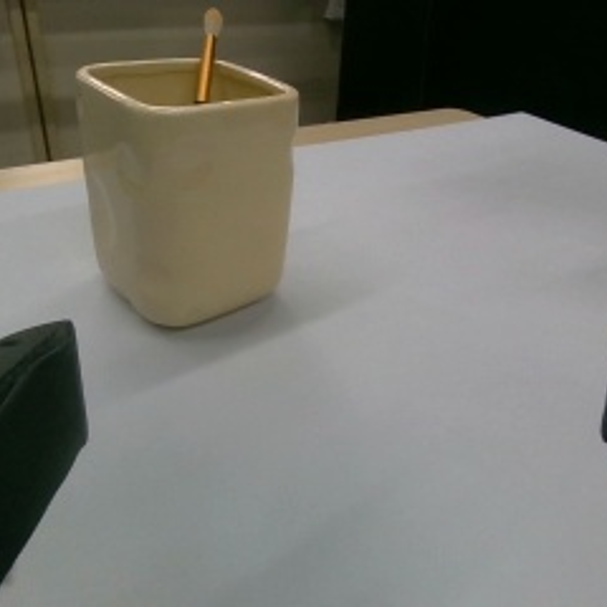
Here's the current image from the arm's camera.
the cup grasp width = 3.8 in.
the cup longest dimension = 5.4 in.
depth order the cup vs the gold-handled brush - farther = The gold-handled brush.
